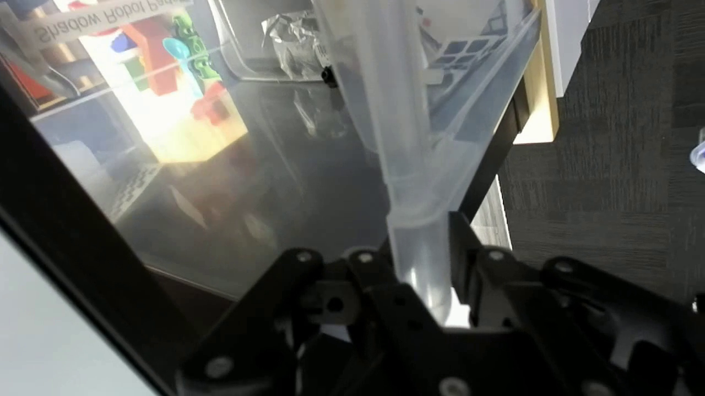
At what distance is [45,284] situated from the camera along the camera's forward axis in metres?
0.10

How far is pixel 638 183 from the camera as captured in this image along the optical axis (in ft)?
4.16

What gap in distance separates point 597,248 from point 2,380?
167.3cm

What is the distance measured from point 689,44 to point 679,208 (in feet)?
1.66

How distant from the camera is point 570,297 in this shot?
115 mm

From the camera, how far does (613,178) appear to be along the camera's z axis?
1.29 metres

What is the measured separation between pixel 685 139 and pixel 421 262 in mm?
1353

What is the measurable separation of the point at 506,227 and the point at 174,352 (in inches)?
64.54

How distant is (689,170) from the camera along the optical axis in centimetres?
117.5

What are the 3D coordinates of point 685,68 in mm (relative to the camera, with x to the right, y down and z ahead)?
(855, -338, 1046)

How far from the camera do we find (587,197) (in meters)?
1.37

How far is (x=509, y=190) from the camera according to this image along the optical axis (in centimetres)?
151.6

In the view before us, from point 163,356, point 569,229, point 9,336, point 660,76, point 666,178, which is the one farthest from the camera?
point 569,229

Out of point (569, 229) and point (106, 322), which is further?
point (569, 229)

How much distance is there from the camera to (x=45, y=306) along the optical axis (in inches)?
3.97

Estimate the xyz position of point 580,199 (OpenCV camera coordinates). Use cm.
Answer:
(77.6, 0.3, 139.1)

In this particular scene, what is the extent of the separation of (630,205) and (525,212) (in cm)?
33.4

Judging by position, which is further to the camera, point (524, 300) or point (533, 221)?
point (533, 221)

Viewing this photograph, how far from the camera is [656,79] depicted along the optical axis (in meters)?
1.09

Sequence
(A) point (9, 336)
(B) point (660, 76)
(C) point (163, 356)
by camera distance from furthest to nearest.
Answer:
(B) point (660, 76) → (C) point (163, 356) → (A) point (9, 336)

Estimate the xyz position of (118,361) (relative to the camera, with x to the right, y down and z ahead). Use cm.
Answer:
(-6.7, 4.6, 11.5)

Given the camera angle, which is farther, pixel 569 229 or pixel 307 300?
pixel 569 229

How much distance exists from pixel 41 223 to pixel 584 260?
5.626 ft
